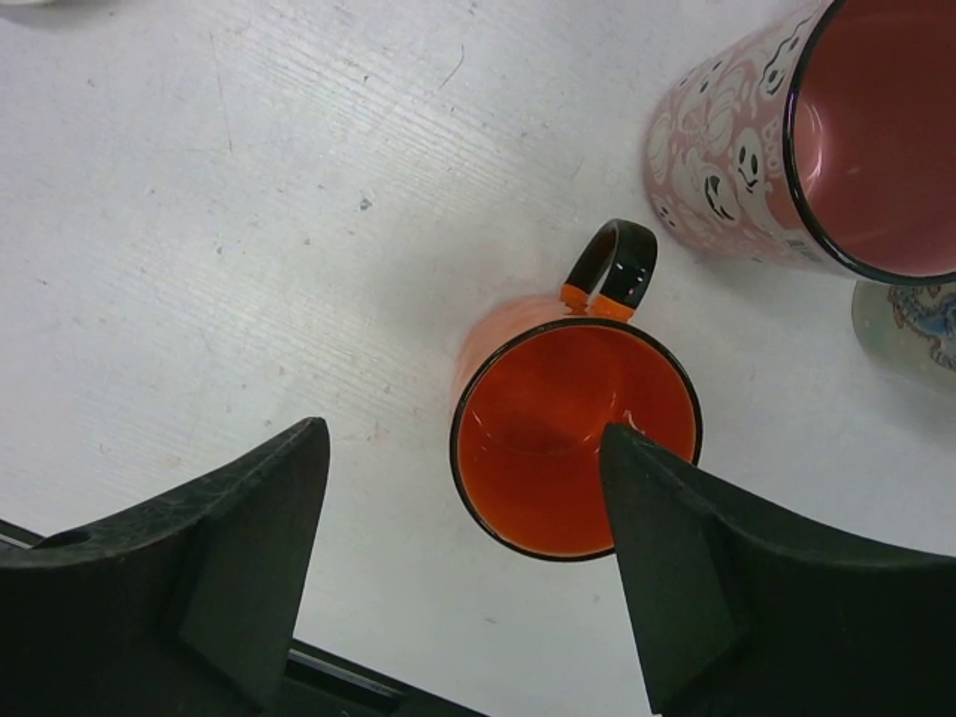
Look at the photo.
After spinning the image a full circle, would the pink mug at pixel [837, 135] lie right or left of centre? Right.
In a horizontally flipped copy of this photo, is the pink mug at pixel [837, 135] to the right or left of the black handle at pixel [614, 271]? Left.
